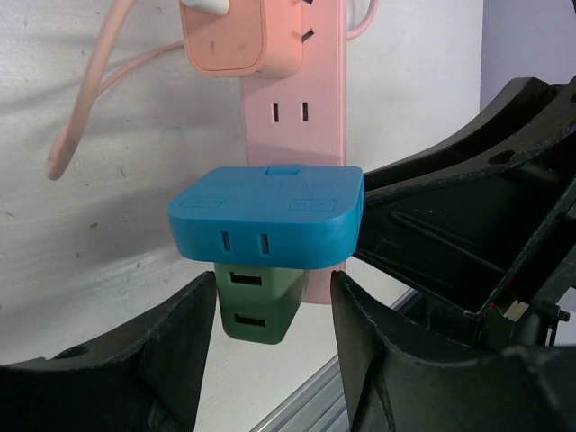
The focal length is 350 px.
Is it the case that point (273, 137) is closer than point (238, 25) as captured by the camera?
No

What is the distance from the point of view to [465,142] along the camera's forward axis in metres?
0.161

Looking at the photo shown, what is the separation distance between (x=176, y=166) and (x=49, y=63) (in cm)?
7.3

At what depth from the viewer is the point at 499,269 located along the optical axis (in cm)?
14.0

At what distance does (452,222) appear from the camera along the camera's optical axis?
142 millimetres

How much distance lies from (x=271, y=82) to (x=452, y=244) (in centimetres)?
9.8

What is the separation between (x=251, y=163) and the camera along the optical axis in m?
0.152

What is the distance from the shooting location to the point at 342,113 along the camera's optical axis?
0.469 ft

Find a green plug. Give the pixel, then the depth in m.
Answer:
(256,307), 0.127 m

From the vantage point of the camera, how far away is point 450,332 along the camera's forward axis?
436 mm

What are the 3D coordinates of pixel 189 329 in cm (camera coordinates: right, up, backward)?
(-3.2, -3.4, -10.7)

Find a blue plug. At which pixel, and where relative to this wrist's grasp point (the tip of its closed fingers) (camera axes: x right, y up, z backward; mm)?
(265, 217), offset (0, 25, 47)

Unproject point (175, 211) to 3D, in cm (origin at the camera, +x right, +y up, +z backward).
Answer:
(-3.7, 0.2, -10.9)

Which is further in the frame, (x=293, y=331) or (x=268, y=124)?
(x=293, y=331)

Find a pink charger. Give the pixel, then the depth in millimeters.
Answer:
(226,37), 103 millimeters

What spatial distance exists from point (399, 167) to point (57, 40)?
16.4 centimetres

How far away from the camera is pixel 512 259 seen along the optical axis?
138mm

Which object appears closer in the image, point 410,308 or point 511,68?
point 410,308

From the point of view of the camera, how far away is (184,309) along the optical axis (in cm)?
10.3

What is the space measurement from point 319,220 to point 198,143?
5.32 inches
